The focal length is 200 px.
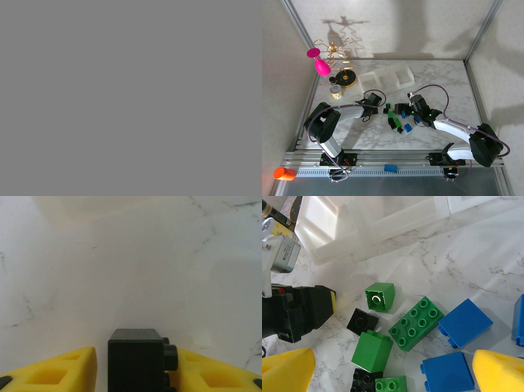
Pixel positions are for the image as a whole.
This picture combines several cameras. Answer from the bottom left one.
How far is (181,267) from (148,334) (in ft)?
0.127

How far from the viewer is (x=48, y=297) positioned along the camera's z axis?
10.0cm

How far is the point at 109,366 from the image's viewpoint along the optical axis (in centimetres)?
6.7

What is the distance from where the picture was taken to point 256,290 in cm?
9.7

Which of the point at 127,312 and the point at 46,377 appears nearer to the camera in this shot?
the point at 46,377

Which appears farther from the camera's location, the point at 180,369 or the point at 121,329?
the point at 121,329

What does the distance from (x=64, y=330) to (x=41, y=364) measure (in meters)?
0.027

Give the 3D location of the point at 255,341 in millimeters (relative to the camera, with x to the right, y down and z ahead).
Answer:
(61, 23, 96)

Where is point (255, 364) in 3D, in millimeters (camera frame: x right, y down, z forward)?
(61, 34, 96)

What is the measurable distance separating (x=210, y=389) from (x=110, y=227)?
0.082 m

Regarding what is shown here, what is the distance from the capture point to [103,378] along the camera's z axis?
0.097 meters

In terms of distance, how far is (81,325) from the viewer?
0.099 metres

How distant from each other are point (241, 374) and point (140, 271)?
0.060 m

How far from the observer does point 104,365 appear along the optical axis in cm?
9.7

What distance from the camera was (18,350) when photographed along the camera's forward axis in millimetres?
99

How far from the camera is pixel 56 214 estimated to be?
101mm

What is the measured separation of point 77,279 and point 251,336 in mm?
91

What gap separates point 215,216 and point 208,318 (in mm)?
51

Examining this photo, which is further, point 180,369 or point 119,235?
point 119,235

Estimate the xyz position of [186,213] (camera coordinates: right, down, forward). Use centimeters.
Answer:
(2.8, -4.1, 10.0)

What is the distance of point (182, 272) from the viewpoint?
0.323 ft
